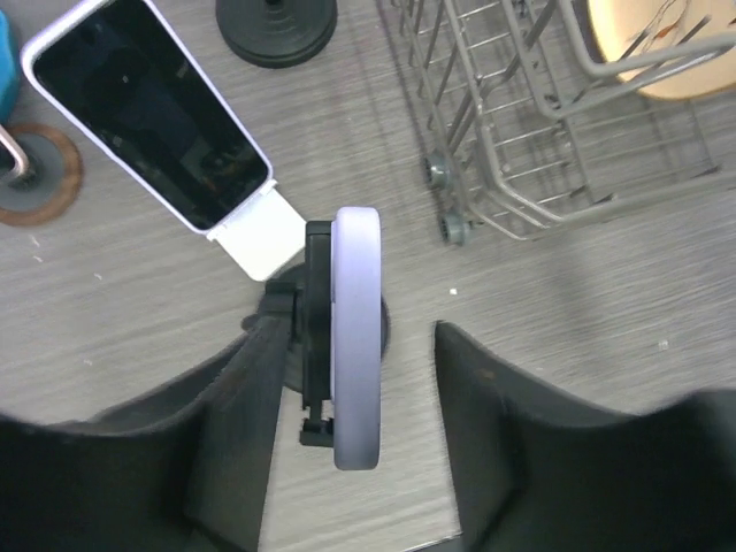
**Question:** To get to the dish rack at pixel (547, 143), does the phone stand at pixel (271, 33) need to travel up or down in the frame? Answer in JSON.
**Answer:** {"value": "down"}

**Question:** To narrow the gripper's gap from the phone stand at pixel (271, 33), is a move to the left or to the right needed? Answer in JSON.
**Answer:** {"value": "left"}

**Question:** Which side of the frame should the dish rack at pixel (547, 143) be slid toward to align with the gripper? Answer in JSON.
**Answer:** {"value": "left"}

